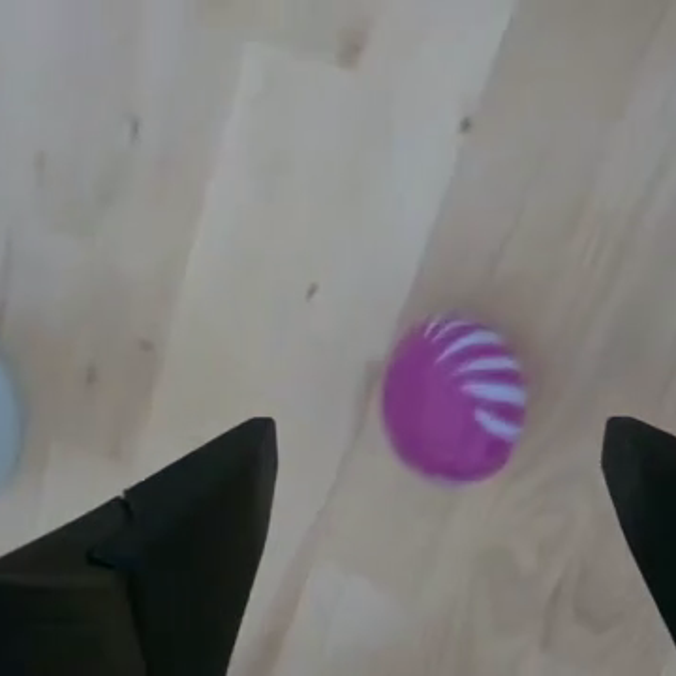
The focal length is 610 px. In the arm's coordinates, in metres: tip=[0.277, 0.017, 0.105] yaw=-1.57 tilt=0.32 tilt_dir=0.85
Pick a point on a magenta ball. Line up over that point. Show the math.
Magenta ball: at (455, 399)
Where the gripper would land: (487, 370)
Gap right in the picture ≈ -0.009 m
Gap up in the picture ≈ -0.008 m
Picture right, in the arm's axes = (cos(yaw), sin(yaw)) = (cos(-1.57), sin(-1.57)) = (0.001, -1.000)
Picture up, in the arm's axes = (-sin(yaw), cos(yaw)) = (1.000, 0.001)
Move = gap right * picture right + gap up * picture up = -0.009 * (0.001, -1.000) + (-0.008) * (1.000, 0.001) = (-0.008, 0.009) m
Goal = tip + move = (0.277, 0.017) + (-0.008, 0.009) = (0.269, 0.026) m
Distance to move = sqrt((-0.008)^2 + 0.009^2) = 0.012 m
Already lined up (within 0.02 m)? 0.012 < 0.02, so yes
